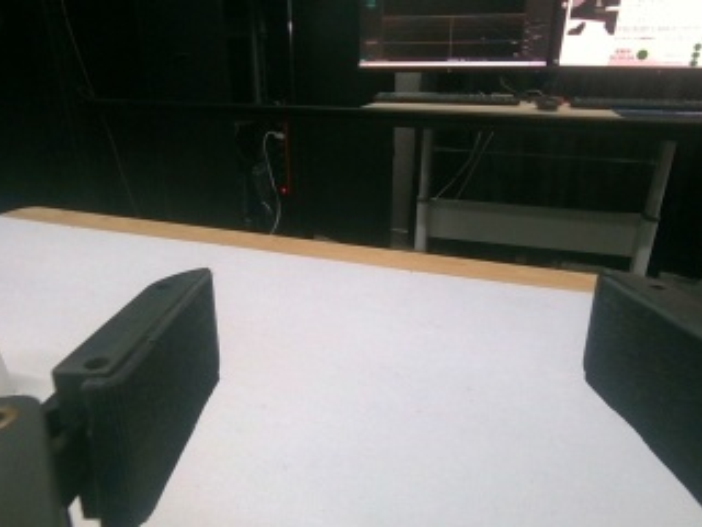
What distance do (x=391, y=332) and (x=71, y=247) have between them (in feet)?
1.195

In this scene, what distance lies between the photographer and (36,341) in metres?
0.322

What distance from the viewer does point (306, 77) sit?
221.3 centimetres

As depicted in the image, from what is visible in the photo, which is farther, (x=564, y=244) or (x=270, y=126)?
(x=270, y=126)

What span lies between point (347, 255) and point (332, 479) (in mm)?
327

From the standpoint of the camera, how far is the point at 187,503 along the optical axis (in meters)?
0.203

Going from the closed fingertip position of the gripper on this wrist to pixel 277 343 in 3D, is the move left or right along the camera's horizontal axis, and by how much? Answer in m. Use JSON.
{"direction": "left", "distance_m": 0.058}

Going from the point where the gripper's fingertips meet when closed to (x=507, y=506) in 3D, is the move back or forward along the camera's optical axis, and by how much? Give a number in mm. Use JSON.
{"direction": "forward", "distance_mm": 93}

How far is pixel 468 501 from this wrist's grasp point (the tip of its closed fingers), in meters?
0.142

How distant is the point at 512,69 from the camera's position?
1603 mm

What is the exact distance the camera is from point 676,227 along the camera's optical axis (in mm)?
2105

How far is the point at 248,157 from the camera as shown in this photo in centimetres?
209.9

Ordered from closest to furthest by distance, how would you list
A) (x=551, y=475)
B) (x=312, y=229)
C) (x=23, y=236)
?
(x=551, y=475) < (x=23, y=236) < (x=312, y=229)

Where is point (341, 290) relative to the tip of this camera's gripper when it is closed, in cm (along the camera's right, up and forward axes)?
(-1.7, -1.7, 29.6)

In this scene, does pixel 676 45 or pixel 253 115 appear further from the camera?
pixel 676 45

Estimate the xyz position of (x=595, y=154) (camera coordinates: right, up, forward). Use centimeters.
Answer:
(102.3, 45.4, 199.0)

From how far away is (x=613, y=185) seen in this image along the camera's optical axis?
6.568 feet

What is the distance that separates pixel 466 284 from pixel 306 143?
6.588ft

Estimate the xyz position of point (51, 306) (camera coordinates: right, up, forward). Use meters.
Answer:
(-0.235, -0.034, 0.371)

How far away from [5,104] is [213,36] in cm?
66.4

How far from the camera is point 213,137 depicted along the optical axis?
1704mm

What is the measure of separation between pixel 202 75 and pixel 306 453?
167.5cm

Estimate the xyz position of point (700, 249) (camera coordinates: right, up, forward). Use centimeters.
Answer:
(154.1, 6.3, 209.3)

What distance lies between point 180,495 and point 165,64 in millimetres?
1629

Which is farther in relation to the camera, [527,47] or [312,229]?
[312,229]

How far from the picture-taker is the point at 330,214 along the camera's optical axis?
2.388 meters

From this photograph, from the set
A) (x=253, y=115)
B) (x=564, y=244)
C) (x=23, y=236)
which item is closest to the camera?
(x=23, y=236)
